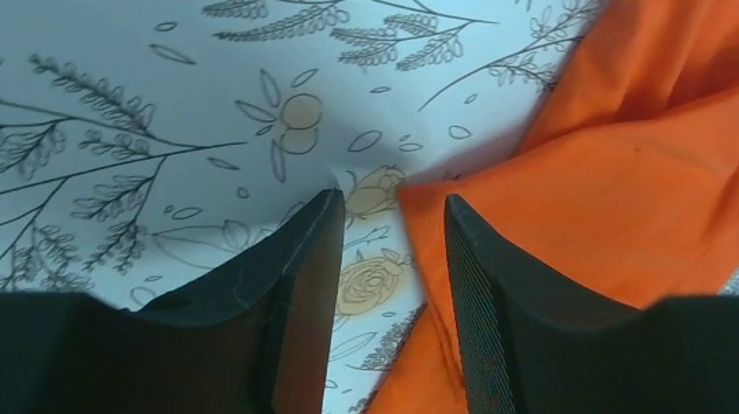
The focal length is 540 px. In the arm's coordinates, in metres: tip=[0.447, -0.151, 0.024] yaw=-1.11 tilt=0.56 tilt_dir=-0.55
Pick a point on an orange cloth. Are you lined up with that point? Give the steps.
Orange cloth: at (693, 116)
Where the gripper would land: (375, 186)
Error right in the picture ≈ 0.105 m
Error up in the picture ≈ 0.007 m
Picture right, in the arm's axes = (cos(yaw), sin(yaw)) = (cos(-1.11), sin(-1.11)) = (0.445, -0.896)
Picture up, in the arm's axes = (-sin(yaw), cos(yaw)) = (0.896, 0.445)
Move = error right · picture right + error up · picture up = 0.105 · (0.445, -0.896) + 0.007 · (0.896, 0.445) = (0.053, -0.091) m
Goal = tip + move = (0.447, -0.151) + (0.053, -0.091) = (0.500, -0.242) m
Length of the move = √(0.053² + (-0.091)²) = 0.105 m
Lined up (within 0.02 m)? 0.105 ≥ 0.02, so no
